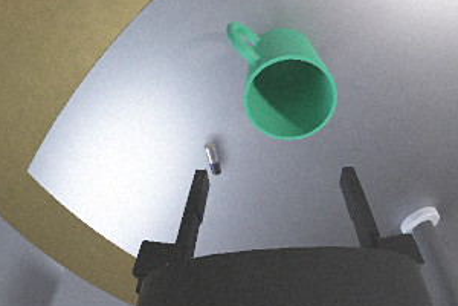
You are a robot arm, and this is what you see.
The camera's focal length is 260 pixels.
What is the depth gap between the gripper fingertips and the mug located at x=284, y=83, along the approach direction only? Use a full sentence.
For the fingertips to be even with the mug located at x=284, y=83, the arm must advance 197mm.
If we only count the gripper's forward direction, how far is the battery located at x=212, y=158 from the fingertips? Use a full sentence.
Along the tool axis, the battery located at x=212, y=158 sits beyond the tool tip by 189mm.
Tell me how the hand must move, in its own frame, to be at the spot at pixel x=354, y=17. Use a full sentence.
The displacement from the fingertips to the spot at pixel x=354, y=17 in the end-effector frame is 99mm to the right, 46mm up and 200mm forward.
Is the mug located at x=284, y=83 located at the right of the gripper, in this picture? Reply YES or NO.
YES.
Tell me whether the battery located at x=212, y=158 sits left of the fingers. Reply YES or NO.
YES.
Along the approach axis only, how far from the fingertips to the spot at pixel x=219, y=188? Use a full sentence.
Ignoring sideways offset, the spot at pixel x=219, y=188 is ahead of the fingertips along the gripper's pointing direction by 205mm.
